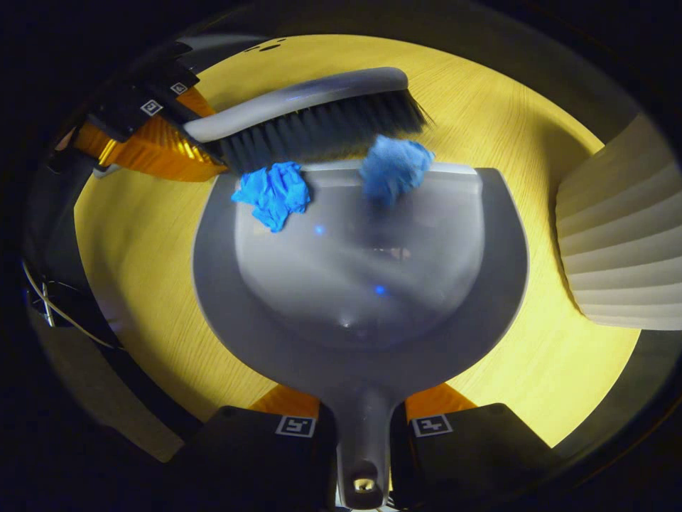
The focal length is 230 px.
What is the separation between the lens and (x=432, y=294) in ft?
0.48

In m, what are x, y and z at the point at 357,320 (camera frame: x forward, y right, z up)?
(0.147, 0.011, -0.049)

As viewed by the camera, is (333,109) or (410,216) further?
(410,216)

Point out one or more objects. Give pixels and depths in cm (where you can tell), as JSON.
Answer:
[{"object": "darker blue wad", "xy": [272, 193], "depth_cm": 14.9}, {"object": "paler blue wad", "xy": [393, 167]}, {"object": "grey dustpan", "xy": [356, 334], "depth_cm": 14.4}, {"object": "white ribbed garbage bin", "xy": [626, 242]}]

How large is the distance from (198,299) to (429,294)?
149 millimetres

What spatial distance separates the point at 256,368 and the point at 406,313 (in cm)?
10.3

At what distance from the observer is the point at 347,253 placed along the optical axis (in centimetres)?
15.4

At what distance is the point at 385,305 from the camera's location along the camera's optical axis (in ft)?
0.48

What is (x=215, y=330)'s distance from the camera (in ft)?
0.36

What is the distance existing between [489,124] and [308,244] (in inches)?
9.55

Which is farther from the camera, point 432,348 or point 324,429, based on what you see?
point 432,348

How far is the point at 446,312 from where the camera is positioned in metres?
0.14

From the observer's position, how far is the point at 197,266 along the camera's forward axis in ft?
0.41

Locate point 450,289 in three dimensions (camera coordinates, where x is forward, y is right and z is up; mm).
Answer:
(145, 77, -26)

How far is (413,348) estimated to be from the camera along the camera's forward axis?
0.13 meters

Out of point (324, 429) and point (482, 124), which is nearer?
point (324, 429)

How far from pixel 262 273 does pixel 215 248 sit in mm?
40

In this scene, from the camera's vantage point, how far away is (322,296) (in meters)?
0.15
